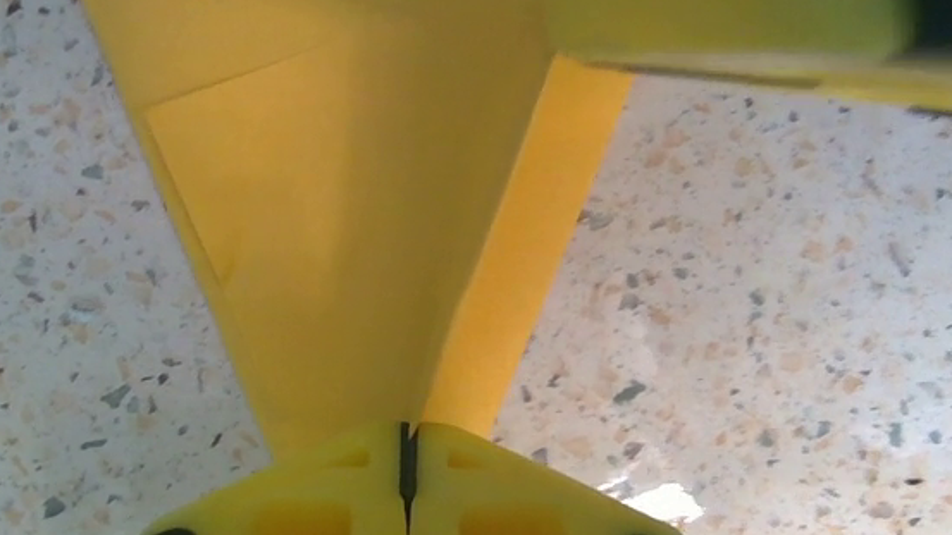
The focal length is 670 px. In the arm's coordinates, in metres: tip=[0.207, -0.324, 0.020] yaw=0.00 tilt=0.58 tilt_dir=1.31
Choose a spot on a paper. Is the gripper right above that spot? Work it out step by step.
Paper: at (348, 112)
Going straight down, the gripper lands at: (399, 441)
Error right in the image ≈ -0.008 m
Error up in the image ≈ 0.051 m
Image right, in the arm's axes = (cos(yaw), sin(yaw)) = (cos(0.00), sin(0.00)) = (1.000, 0.000)
Image up, in the arm's axes = (-sin(yaw), cos(yaw)) = (0.000, 1.000)
Move = error right × image right + error up × image up = -0.008 × (1.000, 0.000) + 0.051 × (0.000, 1.000) = (-0.008, 0.051) m
Target = tip + move = (0.207, -0.324) + (-0.008, 0.051) = (0.199, -0.273) m
Distance to move = √((-0.008)² + 0.051²) = 0.052 m
Lined up (within 0.02 m)? 0.052 ≥ 0.02, so no
